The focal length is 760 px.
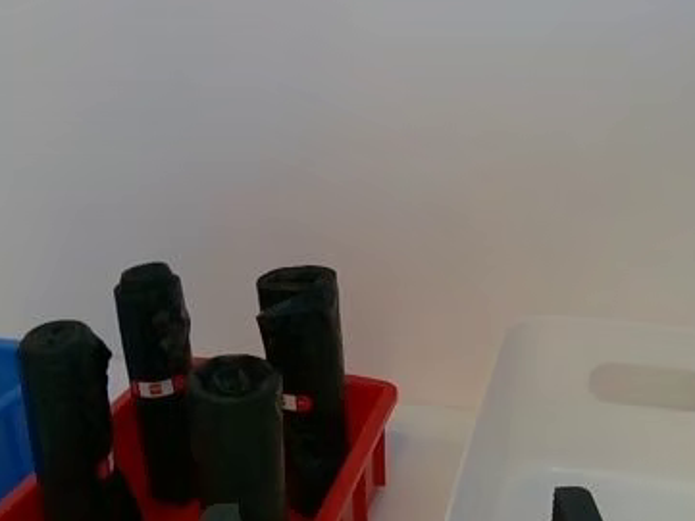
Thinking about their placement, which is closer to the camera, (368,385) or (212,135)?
(368,385)

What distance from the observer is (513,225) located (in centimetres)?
54.8

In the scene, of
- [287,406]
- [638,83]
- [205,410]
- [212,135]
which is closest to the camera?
[205,410]

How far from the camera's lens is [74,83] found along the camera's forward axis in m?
0.622

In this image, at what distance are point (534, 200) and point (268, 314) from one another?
21.9 centimetres

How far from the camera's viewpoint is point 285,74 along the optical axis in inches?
22.17

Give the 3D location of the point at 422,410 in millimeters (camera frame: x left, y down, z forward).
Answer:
(-62, 124, 618)

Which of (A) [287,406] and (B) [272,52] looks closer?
(A) [287,406]

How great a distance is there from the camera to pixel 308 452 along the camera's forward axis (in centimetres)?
46.2

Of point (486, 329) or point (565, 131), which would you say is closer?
point (565, 131)

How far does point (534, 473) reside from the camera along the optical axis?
1.688 ft

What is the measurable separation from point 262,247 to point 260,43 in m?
0.159

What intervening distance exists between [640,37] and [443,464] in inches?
12.56

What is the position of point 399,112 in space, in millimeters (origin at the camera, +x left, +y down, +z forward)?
(-38, -106, 546)

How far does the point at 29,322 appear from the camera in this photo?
726 mm

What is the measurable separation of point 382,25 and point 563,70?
0.418 feet

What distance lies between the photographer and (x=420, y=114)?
0.541m

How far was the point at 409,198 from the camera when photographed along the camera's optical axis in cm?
56.6

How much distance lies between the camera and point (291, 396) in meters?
0.452

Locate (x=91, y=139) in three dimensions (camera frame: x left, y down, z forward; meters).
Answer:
(0.210, -0.099, 0.634)

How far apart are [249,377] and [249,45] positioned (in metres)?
0.308

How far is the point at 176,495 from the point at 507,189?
0.310 meters

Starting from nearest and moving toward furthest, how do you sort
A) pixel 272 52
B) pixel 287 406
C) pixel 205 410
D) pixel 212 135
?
pixel 205 410, pixel 287 406, pixel 272 52, pixel 212 135
